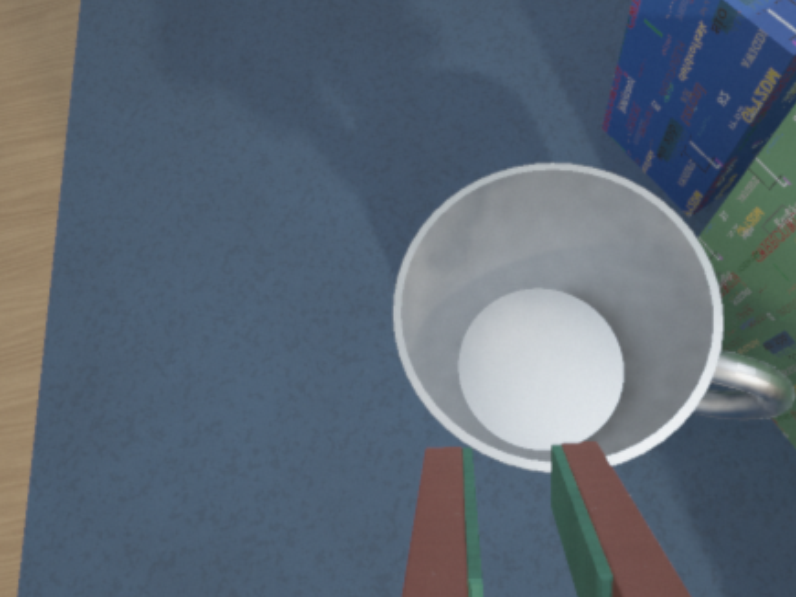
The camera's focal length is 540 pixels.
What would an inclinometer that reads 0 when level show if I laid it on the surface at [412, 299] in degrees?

88 deg

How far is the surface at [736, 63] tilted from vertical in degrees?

0 deg

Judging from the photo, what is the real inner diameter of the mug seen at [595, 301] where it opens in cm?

8.8 cm

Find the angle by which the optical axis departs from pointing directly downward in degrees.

23 deg

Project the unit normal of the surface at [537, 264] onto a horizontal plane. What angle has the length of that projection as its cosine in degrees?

8 deg

